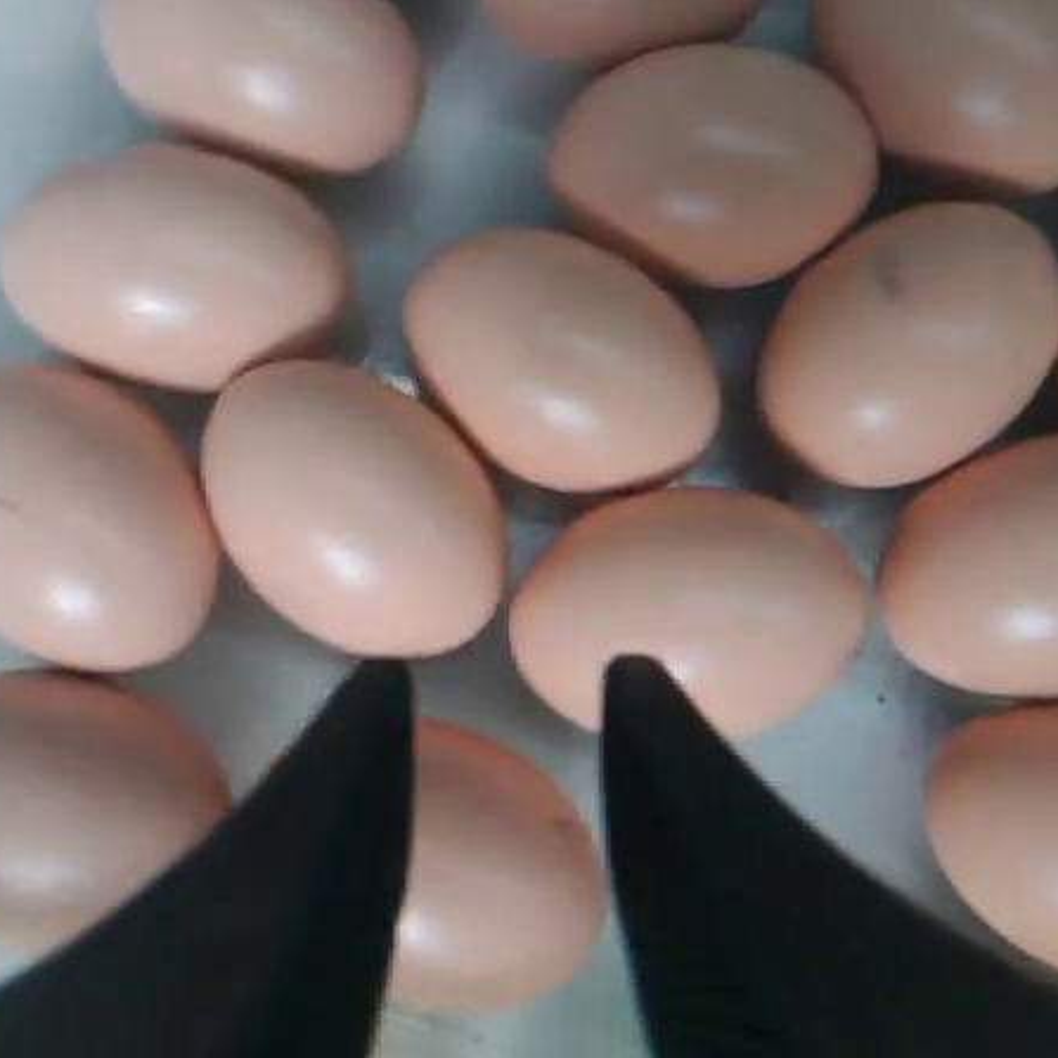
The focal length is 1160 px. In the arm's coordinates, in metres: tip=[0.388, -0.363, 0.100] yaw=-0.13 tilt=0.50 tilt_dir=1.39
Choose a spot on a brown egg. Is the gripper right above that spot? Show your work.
Brown egg: pixel (715, 159)
Where the gripper would land: (485, 683)
Error right in the picture ~ 0.036 m
Error up in the picture ~ 0.087 m
Picture right, in the arm's axes = (cos(yaw), sin(yaw)) = (cos(-0.13), sin(-0.13)) = (0.992, -0.130)
Picture up, in the arm's axes = (-sin(yaw), cos(yaw)) = (0.130, 0.992)
Move = error right * picture right + error up * picture up = 0.036 * (0.992, -0.130) + 0.087 * (0.130, 0.992) = (0.047, 0.082) m
New position = tip + move = (0.388, -0.363) + (0.047, 0.082) = (0.435, -0.281) m
Length of the move = sqrt(0.047**2 + 0.082**2) = 0.095 m
Lined up (within 0.02 m)? 0.095 >= 0.02, so no
